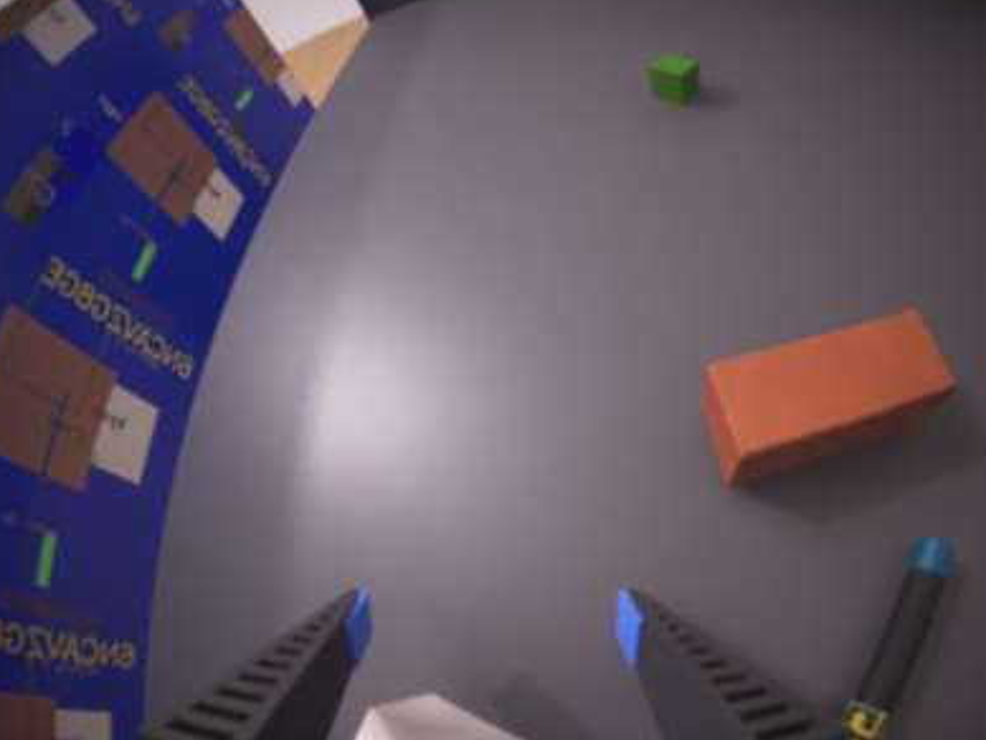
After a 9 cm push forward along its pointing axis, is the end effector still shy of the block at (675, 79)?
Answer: yes
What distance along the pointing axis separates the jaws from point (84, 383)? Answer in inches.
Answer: 7.6 in
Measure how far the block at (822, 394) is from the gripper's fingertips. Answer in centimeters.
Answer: 12.7 cm
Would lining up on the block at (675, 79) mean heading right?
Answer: yes
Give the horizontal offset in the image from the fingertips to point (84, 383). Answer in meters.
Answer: left: 0.361 m
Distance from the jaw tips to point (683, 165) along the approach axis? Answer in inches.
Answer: 4.2 in
